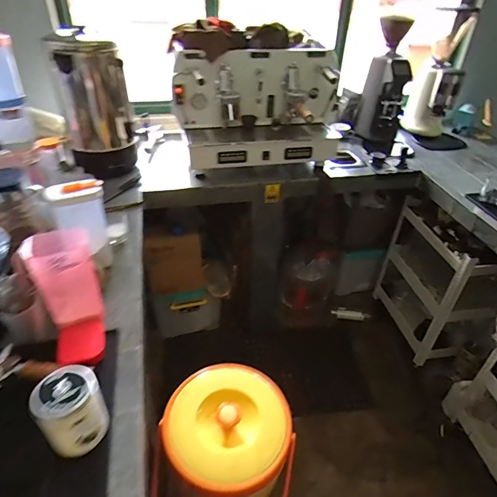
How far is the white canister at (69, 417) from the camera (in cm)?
65.0
